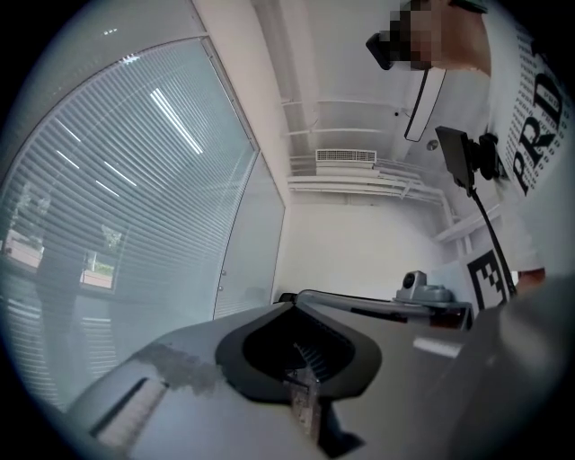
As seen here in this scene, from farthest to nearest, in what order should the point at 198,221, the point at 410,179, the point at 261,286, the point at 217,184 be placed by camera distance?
1. the point at 410,179
2. the point at 261,286
3. the point at 217,184
4. the point at 198,221

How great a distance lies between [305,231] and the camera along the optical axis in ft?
7.637

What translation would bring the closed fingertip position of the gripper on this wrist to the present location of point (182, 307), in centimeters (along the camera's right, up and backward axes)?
(-55.9, -34.6, -42.8)

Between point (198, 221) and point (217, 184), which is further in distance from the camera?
point (217, 184)

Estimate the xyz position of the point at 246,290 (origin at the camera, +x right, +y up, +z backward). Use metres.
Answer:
(-0.396, -0.556, -1.161)

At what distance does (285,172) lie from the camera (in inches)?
83.00

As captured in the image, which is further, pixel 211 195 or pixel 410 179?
pixel 410 179

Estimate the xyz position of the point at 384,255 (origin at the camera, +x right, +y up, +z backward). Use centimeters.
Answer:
(166.4, -44.0, -206.8)

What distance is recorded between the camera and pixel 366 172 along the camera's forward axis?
1928mm

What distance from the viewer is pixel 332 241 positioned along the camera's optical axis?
2.233m

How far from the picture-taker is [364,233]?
2.244 metres

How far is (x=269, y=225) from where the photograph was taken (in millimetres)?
1686

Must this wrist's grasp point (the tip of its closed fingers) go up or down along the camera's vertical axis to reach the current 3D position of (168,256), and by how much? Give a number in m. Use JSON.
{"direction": "down", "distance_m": 0.065}

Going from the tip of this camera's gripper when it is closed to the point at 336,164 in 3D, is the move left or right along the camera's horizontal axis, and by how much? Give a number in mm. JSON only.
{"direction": "right", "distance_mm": 736}

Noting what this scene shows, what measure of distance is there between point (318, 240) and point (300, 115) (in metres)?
2.038

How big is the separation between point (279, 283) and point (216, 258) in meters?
1.448

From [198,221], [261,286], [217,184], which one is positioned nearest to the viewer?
[198,221]

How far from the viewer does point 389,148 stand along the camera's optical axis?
1.844m

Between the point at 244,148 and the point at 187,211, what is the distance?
0.748 m

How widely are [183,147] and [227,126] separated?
429 mm

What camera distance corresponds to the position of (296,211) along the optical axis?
2.481 metres

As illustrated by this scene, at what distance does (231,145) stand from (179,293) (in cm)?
99.0

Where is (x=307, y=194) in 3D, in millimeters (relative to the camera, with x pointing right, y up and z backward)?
(356, 709, -2604)

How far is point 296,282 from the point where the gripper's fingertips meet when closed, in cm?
208.6

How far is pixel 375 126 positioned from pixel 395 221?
69.68 inches

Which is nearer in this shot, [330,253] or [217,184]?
[217,184]

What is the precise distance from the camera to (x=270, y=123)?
1356 mm
